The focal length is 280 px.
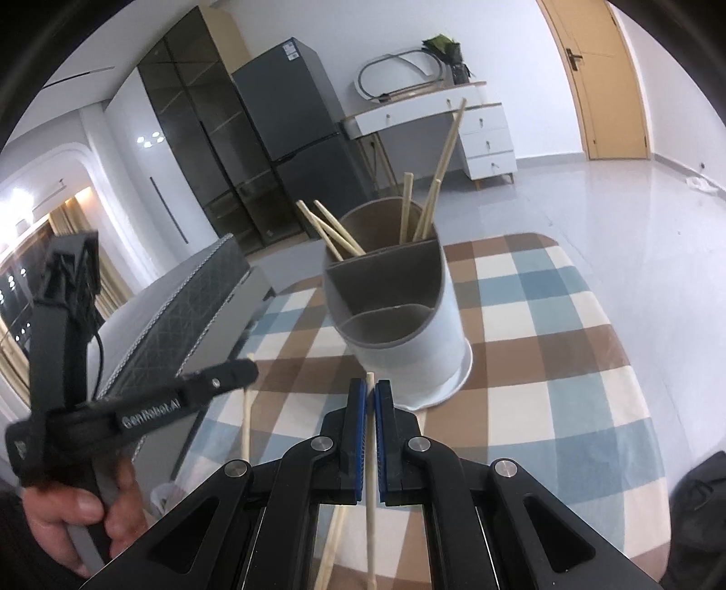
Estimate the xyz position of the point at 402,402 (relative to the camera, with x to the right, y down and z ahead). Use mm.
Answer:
(31, 85, 264)

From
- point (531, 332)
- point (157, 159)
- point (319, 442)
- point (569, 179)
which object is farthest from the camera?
point (157, 159)

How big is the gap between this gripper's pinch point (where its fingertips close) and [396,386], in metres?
0.125

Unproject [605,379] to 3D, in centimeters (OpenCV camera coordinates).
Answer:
(23.5, 6.4, 20.1)

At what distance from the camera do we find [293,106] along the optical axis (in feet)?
4.254

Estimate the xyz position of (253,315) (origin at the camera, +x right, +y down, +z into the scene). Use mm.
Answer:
(-503, -1, 1134)

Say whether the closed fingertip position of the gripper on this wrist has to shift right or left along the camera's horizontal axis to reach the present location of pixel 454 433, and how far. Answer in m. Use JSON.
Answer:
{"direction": "right", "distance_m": 0.078}

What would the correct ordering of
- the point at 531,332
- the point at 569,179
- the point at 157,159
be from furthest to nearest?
1. the point at 157,159
2. the point at 569,179
3. the point at 531,332

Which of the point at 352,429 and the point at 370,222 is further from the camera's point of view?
the point at 370,222

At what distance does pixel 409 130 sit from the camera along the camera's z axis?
1.774 m

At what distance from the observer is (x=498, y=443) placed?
212mm

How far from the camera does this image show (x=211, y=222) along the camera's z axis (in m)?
1.987

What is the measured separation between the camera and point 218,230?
2038 mm

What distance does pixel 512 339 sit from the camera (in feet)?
0.955

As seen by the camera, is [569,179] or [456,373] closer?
[456,373]

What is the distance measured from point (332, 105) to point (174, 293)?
1511 millimetres

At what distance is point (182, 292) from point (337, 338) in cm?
71.9

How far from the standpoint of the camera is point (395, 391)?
255mm

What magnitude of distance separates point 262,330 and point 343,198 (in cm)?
143.0

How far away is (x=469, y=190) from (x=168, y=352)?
6.209 feet

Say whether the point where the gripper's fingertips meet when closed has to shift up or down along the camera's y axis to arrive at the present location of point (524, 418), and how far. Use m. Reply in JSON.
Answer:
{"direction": "down", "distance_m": 0.058}

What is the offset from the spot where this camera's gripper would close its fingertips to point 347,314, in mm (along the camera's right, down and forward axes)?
(-22, -38, 133)

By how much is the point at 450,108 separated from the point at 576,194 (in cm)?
89.4

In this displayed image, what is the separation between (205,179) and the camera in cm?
172.7

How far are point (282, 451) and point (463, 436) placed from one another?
0.660 feet

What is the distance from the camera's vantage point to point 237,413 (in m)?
0.362

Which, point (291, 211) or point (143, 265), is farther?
point (143, 265)
